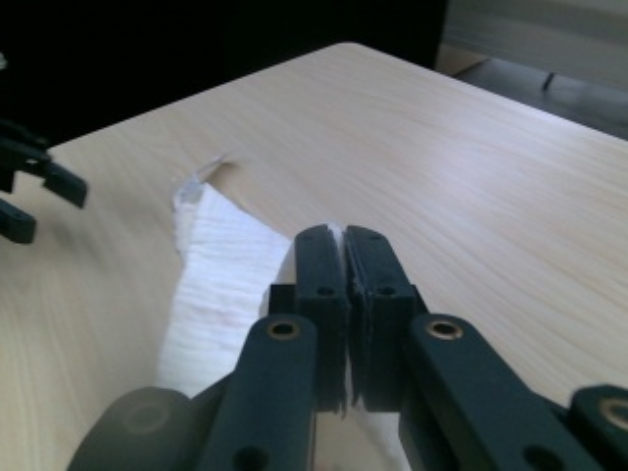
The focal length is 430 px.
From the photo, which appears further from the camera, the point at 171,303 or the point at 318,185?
the point at 318,185

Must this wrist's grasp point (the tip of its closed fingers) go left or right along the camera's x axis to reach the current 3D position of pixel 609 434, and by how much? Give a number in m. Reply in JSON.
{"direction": "right", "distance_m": 0.031}

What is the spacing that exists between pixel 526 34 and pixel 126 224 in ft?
5.104

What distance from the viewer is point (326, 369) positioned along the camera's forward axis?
7.9 cm

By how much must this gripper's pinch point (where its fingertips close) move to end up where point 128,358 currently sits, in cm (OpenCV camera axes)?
(-13.0, 7.7, 17.1)

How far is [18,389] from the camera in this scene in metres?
0.271

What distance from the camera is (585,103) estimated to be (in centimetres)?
168.2

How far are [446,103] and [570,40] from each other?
1.184m

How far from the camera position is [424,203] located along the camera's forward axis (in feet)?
1.235

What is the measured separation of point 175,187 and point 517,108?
0.381 metres

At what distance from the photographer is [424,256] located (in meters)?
0.330

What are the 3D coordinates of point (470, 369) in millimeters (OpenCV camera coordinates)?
(22, 19, 61)

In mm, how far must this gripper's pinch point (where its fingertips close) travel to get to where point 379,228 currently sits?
250

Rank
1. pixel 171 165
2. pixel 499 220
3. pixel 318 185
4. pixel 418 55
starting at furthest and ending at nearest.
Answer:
pixel 418 55 → pixel 171 165 → pixel 318 185 → pixel 499 220

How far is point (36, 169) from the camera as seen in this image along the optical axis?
33.1 centimetres

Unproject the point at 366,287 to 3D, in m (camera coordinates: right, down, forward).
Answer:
(0.010, 0.010, 0.082)

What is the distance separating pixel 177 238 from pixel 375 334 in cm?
31.9

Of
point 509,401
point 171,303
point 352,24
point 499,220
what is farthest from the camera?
point 352,24

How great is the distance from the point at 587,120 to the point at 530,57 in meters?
0.330

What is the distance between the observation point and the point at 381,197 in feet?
1.271

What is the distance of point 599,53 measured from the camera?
4.355 ft

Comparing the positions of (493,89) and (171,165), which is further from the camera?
(493,89)

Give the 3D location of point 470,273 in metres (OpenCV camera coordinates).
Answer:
(0.113, 0.028, 0.314)

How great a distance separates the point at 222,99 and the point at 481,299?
428mm

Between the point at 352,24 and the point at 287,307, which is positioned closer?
the point at 287,307

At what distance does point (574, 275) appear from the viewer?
0.305m

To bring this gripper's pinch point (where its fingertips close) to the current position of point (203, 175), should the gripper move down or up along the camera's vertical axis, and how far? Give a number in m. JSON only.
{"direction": "up", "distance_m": 0.068}
